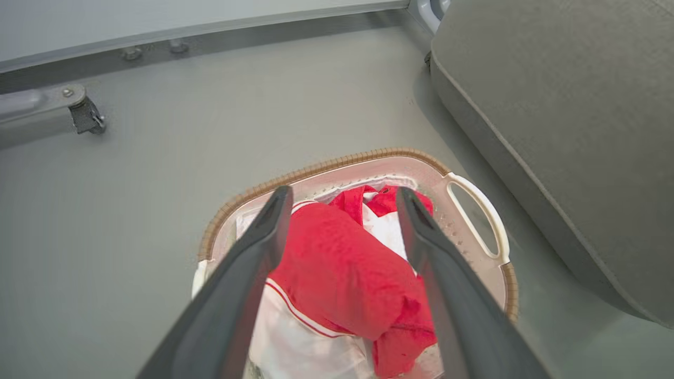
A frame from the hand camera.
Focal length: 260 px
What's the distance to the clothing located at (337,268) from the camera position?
22.6 centimetres
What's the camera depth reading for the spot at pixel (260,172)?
44.5 centimetres
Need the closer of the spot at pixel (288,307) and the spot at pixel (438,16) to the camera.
the spot at pixel (288,307)
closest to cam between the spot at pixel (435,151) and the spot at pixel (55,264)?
the spot at pixel (55,264)
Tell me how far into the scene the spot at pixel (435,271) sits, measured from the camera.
7.0 centimetres
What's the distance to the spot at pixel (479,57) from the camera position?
38.6 centimetres
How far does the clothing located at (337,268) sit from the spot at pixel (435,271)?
16.6 centimetres
